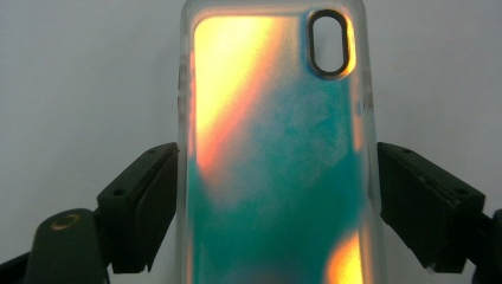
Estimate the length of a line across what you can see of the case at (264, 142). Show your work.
Real size ≈ 6.5 cm
Edges: (179, 142), (375, 142)
Apparent size = 375 - 179 = 196 px
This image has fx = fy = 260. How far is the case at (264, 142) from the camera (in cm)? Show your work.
Depth = focal length · real size / apparent size = 260 · 6.5 / 196 = 8.6 cm
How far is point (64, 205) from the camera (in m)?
0.120
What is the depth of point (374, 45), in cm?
13.2
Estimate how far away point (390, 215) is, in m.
0.080
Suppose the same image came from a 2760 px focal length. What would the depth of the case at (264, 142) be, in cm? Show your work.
Depth = focal length · real size / apparent size = 2760 · 6.5 / 196 = 91.5 cm
